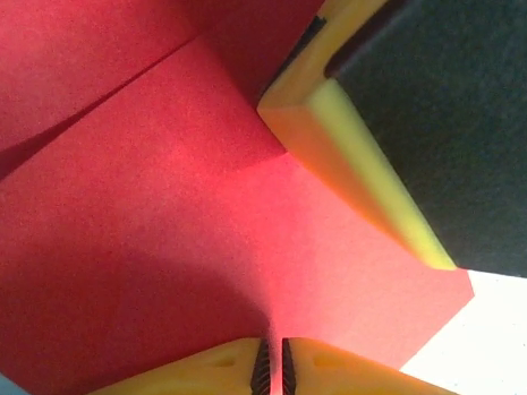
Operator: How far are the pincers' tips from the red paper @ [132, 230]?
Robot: 1.7 in
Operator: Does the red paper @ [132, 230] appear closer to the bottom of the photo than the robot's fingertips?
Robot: no
